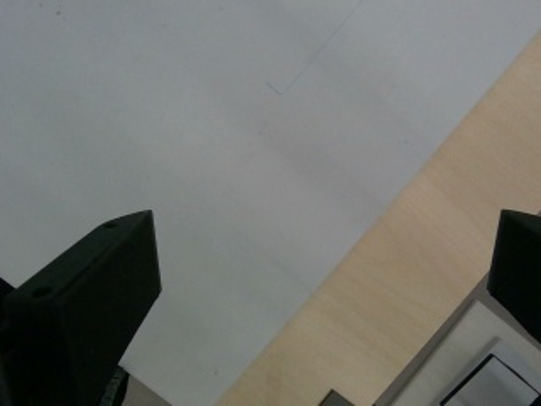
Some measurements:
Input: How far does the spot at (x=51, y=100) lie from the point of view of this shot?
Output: The camera sees the spot at (x=51, y=100) at a depth of 29.7 cm.
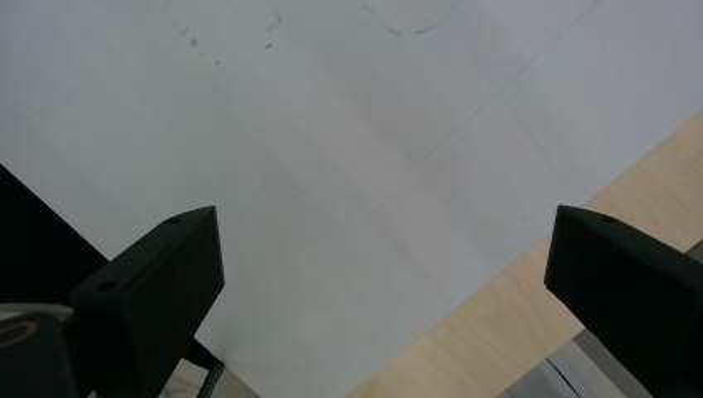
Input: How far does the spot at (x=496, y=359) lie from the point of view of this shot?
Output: The camera sees the spot at (x=496, y=359) at a depth of 37.1 cm.
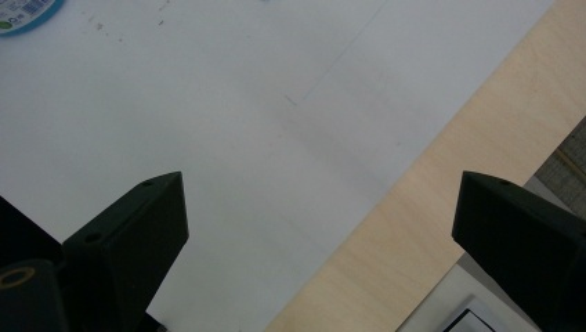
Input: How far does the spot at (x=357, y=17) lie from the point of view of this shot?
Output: The camera sees the spot at (x=357, y=17) at a depth of 30.3 cm.
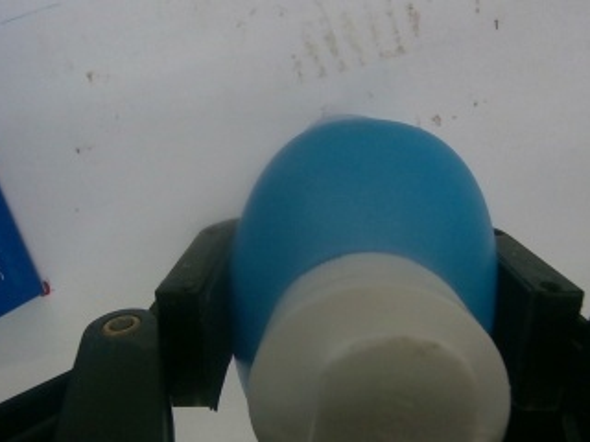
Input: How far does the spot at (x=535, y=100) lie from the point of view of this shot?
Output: The camera sees the spot at (x=535, y=100) at a depth of 22.5 cm.
